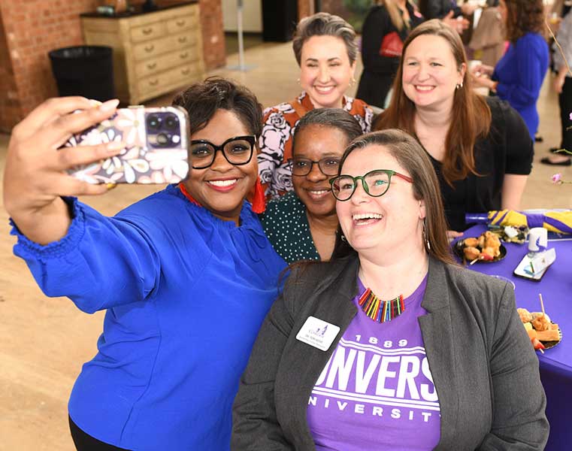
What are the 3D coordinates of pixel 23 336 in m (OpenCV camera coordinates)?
(-1.48, 0.63, 3.52)

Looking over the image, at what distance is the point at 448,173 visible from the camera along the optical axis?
108 inches

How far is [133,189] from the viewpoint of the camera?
566cm

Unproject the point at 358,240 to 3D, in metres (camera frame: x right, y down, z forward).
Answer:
(0.19, 0.04, 1.66)

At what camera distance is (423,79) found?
2.70 metres

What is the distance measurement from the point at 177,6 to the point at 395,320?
23.7 ft

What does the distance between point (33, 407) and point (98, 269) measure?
2.15 meters

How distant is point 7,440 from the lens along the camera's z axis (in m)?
2.78

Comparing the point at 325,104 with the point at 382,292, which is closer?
the point at 382,292

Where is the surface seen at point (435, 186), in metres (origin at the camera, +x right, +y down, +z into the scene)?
(0.43, -0.11, 1.77)

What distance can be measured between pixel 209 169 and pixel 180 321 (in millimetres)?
408

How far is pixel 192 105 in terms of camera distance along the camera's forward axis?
64.7 inches

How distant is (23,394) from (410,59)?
2.43 metres

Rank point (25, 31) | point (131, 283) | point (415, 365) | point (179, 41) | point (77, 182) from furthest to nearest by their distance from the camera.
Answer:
point (179, 41)
point (25, 31)
point (415, 365)
point (131, 283)
point (77, 182)

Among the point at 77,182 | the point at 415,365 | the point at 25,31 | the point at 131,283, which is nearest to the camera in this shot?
the point at 77,182

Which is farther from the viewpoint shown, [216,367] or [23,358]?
[23,358]

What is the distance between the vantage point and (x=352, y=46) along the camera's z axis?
3.00 metres

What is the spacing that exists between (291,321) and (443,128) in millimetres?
1483

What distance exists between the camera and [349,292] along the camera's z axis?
5.69ft

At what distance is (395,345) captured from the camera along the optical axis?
1.59 meters

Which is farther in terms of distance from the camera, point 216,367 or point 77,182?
point 216,367

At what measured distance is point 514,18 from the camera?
173 inches

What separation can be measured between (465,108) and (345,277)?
1333mm
